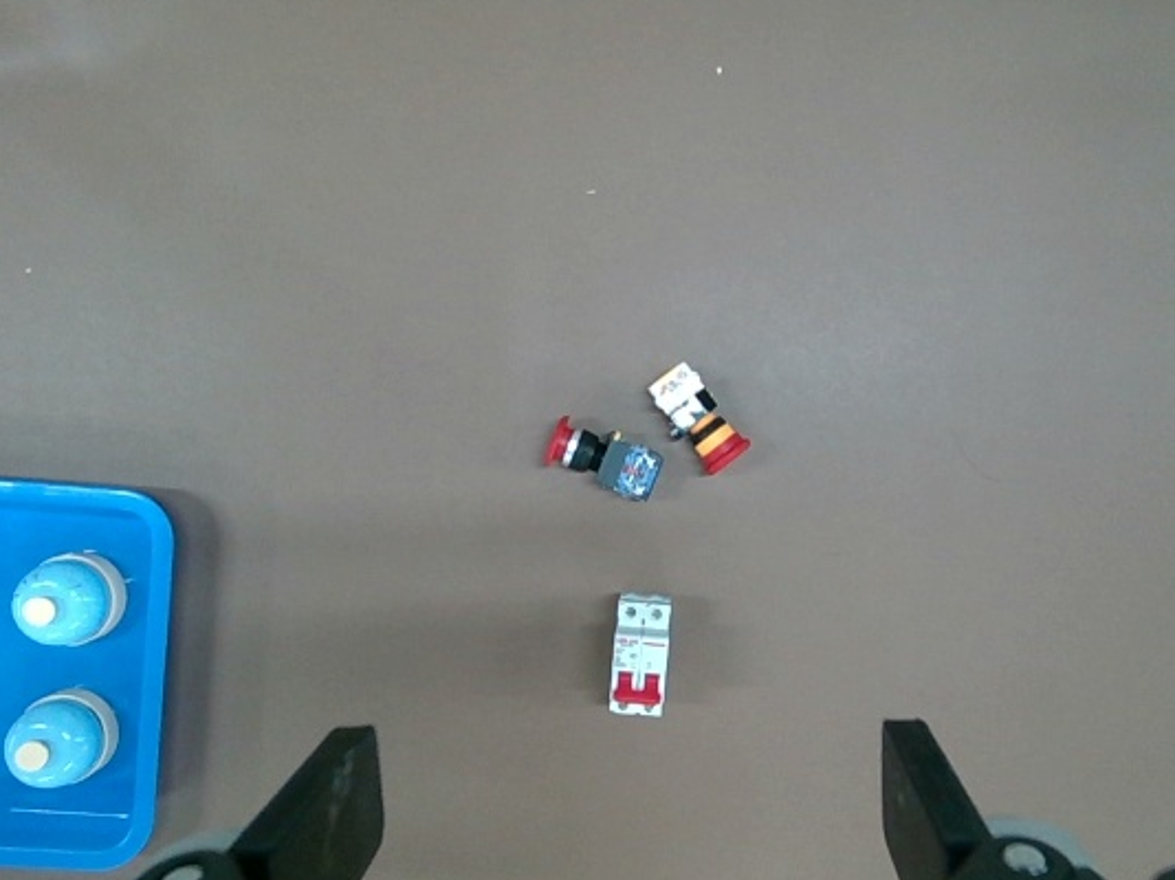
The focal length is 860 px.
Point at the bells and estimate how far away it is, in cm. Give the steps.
Location: (67, 601)
Endpoints: (69, 553), (69, 645)
Size in the image = 645 − 553 = 92 px
Real size ≈ 6.3 cm
Depth = focal length × real size / size in the image = 860 × 6.3 / 92 = 58.9 cm
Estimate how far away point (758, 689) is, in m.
0.622
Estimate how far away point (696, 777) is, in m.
0.621
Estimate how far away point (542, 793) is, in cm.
61.8
